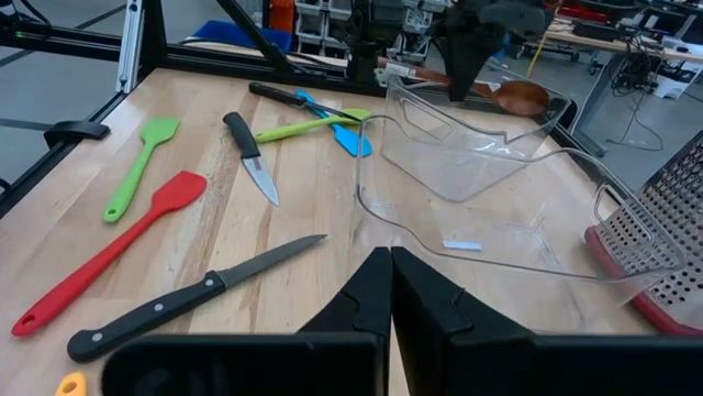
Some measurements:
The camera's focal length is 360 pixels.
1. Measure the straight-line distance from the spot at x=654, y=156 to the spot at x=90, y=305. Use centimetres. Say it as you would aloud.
three hundred forty-eight centimetres
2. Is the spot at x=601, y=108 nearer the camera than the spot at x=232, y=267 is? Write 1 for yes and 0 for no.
0
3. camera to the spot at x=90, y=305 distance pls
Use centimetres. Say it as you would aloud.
twenty-seven centimetres
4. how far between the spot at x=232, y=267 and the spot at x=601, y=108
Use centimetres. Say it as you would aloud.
three hundred fifty-four centimetres
